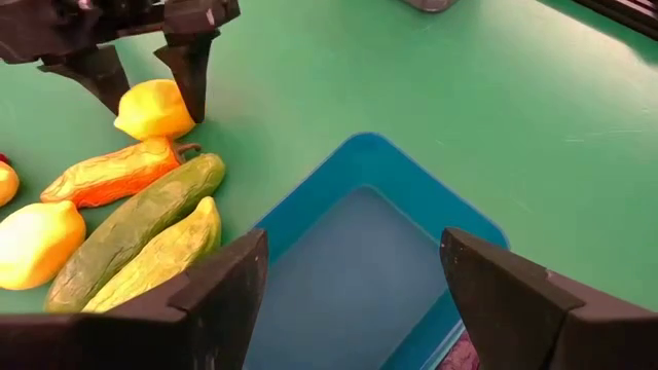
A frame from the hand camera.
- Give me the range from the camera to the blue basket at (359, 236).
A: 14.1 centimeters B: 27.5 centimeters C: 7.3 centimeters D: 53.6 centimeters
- B
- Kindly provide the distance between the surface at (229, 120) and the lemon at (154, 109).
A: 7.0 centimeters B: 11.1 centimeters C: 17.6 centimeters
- A
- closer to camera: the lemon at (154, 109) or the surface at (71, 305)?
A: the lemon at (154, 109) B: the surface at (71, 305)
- B
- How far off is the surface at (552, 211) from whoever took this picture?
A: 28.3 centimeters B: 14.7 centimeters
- A
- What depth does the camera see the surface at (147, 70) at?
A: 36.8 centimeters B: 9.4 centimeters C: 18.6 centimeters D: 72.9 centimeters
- A
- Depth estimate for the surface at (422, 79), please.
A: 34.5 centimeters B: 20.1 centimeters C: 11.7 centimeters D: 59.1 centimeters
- A
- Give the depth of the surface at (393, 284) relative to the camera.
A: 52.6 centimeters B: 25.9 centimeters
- B
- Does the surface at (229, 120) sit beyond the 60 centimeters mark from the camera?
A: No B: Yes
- A
